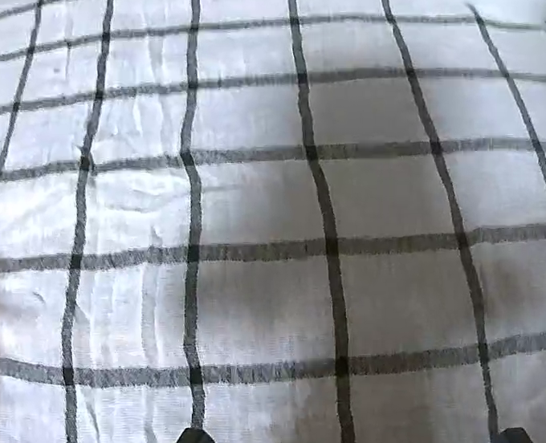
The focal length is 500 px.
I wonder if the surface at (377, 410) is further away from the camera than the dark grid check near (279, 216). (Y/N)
N.

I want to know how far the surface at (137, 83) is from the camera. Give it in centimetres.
27

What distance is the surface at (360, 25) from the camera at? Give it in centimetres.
29

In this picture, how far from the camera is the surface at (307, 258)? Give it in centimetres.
21

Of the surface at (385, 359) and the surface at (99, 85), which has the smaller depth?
surface at (385, 359)

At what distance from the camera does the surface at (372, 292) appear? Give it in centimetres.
20

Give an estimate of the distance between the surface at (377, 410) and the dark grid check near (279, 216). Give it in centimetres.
9

